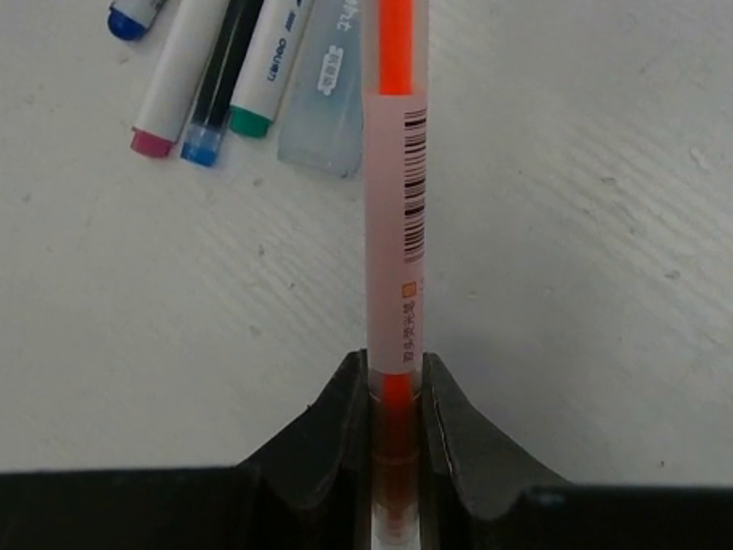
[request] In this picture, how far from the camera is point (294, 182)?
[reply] 187 millimetres.
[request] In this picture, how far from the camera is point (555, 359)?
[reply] 169 millimetres.
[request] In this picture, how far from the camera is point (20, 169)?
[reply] 212 millimetres.
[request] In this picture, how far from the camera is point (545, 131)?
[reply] 167 millimetres.
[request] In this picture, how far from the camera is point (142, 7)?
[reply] 188 millimetres.
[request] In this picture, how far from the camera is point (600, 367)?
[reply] 166 millimetres.
